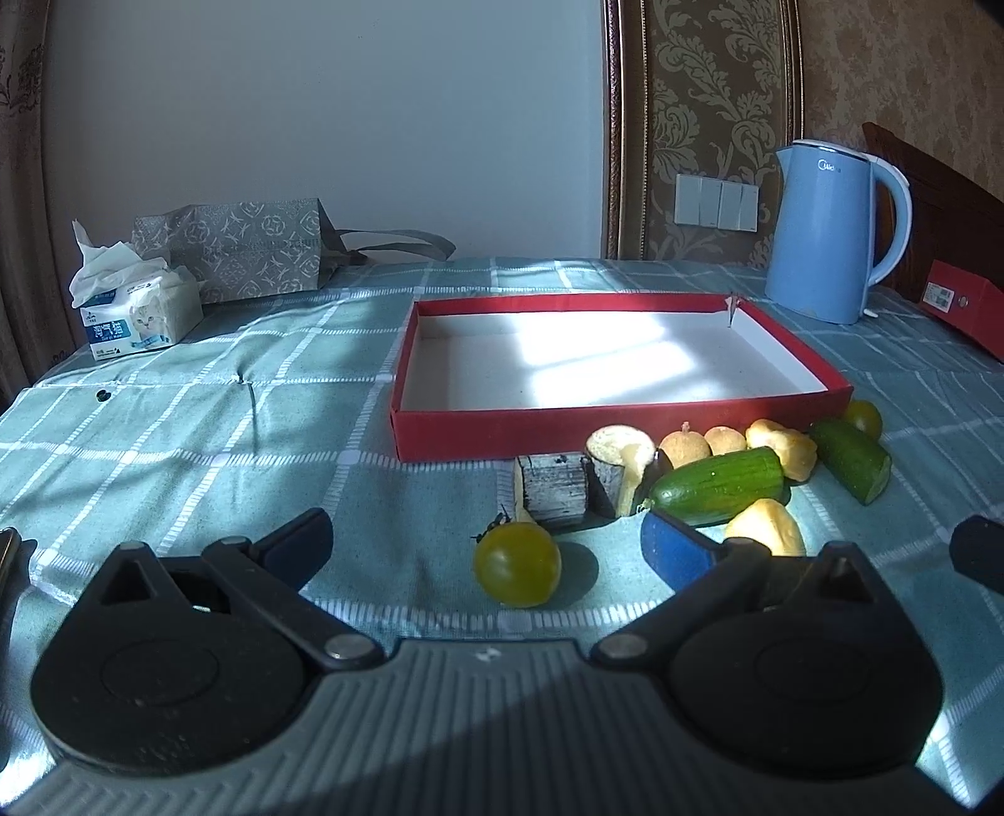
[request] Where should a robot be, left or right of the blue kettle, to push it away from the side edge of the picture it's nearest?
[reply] Right.
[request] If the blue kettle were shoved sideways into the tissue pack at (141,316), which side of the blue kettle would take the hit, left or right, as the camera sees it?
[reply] Left.
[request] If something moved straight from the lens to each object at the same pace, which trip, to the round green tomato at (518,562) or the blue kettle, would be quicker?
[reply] The round green tomato.
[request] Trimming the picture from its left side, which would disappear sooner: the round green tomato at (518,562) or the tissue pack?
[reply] The tissue pack.
